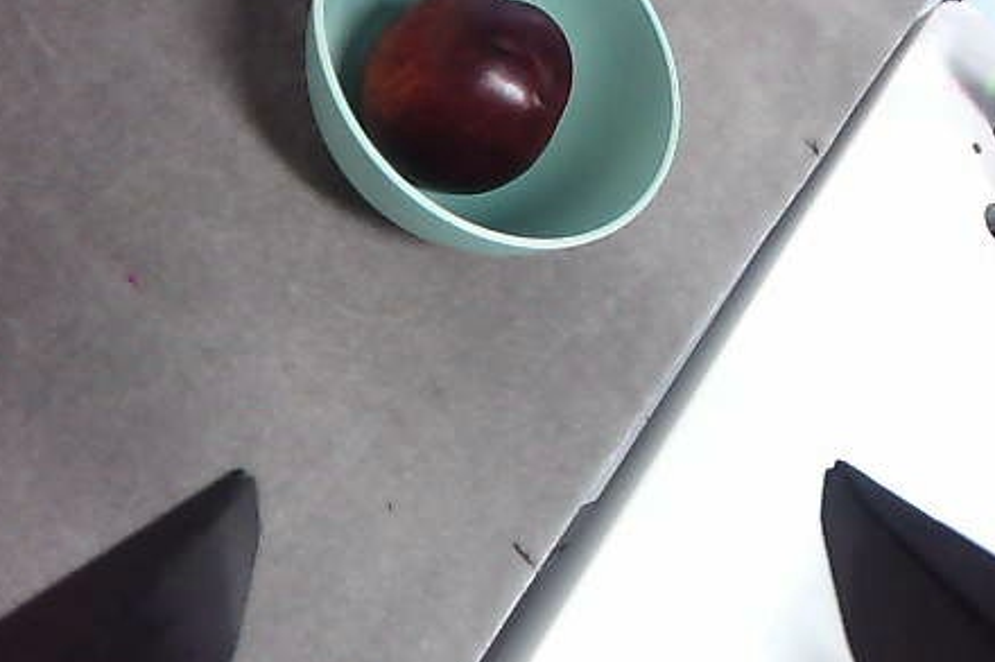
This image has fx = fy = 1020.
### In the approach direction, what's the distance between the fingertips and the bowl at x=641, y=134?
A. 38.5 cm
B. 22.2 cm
B. 22.2 cm

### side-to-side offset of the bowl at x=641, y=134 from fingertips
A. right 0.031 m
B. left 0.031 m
A. right 0.031 m

